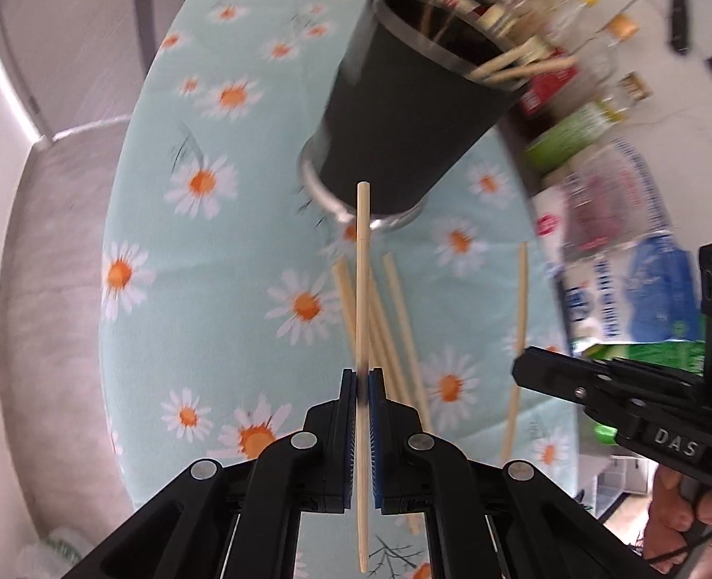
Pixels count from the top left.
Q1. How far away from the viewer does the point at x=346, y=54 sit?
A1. It's about 15 cm away.

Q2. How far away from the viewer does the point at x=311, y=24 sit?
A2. It's about 33 cm away.

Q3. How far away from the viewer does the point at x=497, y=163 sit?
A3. It's about 34 cm away.

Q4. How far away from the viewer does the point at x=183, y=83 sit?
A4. It's about 25 cm away.

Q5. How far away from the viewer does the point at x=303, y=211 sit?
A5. It's about 25 cm away.

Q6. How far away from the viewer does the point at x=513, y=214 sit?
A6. It's about 32 cm away.

